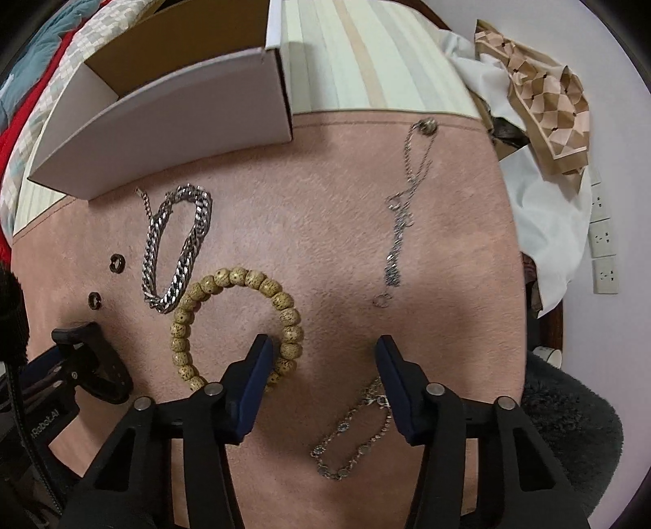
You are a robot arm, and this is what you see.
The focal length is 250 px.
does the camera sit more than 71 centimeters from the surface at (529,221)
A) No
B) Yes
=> A
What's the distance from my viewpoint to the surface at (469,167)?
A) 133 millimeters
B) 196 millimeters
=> A
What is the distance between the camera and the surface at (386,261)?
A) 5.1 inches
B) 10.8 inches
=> A
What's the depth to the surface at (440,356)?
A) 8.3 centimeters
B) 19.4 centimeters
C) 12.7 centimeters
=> C
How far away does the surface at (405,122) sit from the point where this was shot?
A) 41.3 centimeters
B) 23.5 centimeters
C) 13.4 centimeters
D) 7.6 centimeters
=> C
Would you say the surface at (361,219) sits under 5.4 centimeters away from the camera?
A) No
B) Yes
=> A
